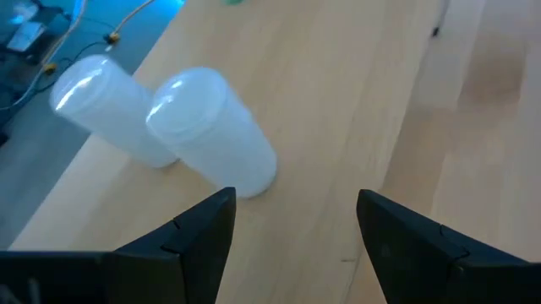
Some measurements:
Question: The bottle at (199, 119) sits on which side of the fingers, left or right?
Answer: The bottle at (199, 119)? left.

